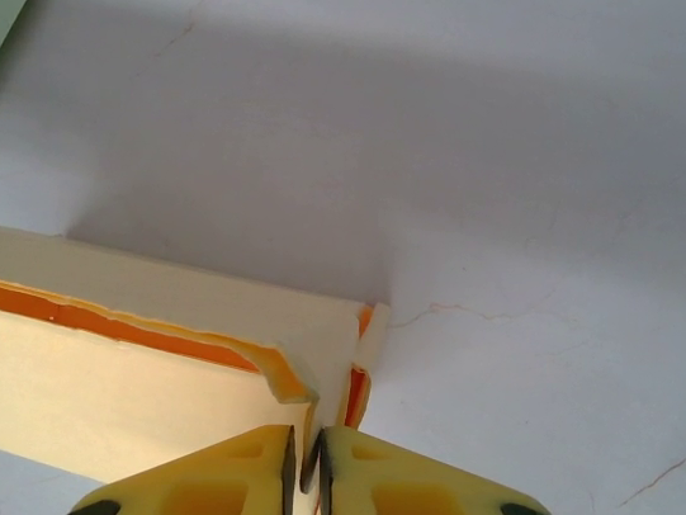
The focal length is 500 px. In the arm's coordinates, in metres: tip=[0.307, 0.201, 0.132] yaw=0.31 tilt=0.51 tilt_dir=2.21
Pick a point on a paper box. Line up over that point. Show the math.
Paper box: pixel (95, 363)
Going straight down, the gripper lands at: (308, 449)
Error right in the image ~ -0.052 m
Error up in the image ~ 0.012 m
Image right, in the arm's axes = (cos(yaw), sin(yaw)) = (cos(0.31), sin(0.31)) = (0.952, 0.305)
Image up, in the arm's axes = (-sin(yaw), cos(yaw)) = (-0.305, 0.952)
Move = error right * image right + error up * image up = -0.052 * (0.952, 0.305) + 0.012 * (-0.305, 0.952) = (-0.053, -0.004) m
Target = tip + move = (0.307, 0.201) + (-0.053, -0.004) = (0.254, 0.197) m
Length of the move = sqrt((-0.053)**2 + (-0.004)**2) = 0.053 m
Lined up already (within 0.02 m)? 0.053 >= 0.02, so no
